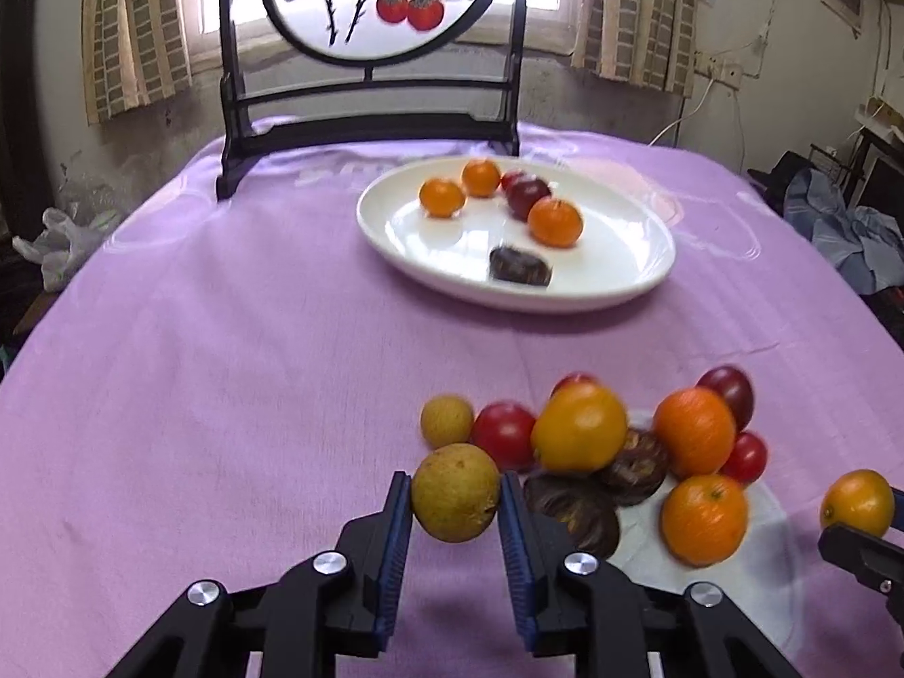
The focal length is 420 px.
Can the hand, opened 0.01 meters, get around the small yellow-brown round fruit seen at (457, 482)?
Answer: nope
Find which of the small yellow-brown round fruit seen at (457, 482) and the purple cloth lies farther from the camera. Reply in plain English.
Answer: Of the two, the small yellow-brown round fruit seen at (457, 482) and the purple cloth, the farther is the purple cloth.
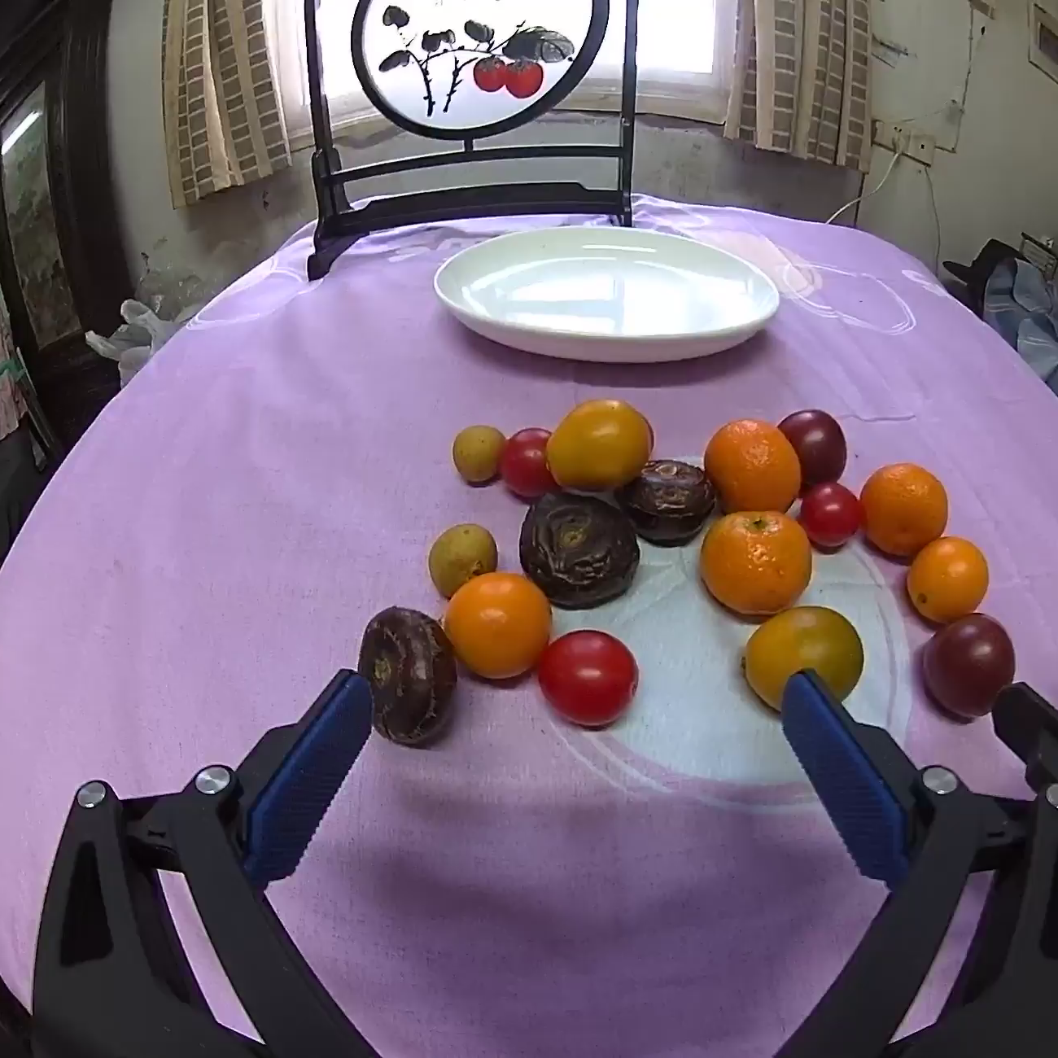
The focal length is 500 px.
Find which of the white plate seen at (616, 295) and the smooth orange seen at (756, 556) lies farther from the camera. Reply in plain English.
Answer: Of the two, the white plate seen at (616, 295) and the smooth orange seen at (756, 556), the farther is the white plate.
